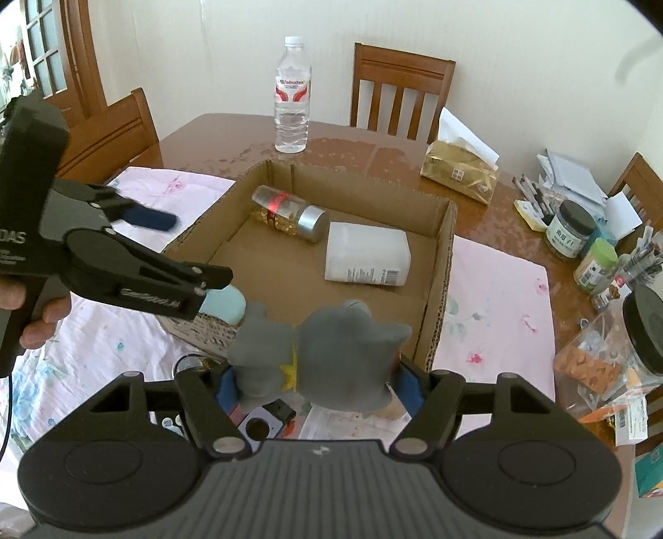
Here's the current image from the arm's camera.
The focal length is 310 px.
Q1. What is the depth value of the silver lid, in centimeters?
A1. Roughly 32.8 cm from the viewpoint.

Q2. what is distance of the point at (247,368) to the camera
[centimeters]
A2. 11.0 cm from the camera.

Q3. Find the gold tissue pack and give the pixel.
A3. (460,169)

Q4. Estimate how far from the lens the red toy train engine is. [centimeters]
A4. This photo doesn't show any red toy train engine.

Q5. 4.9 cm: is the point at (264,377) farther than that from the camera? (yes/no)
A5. yes

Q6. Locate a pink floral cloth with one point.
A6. (497,307)

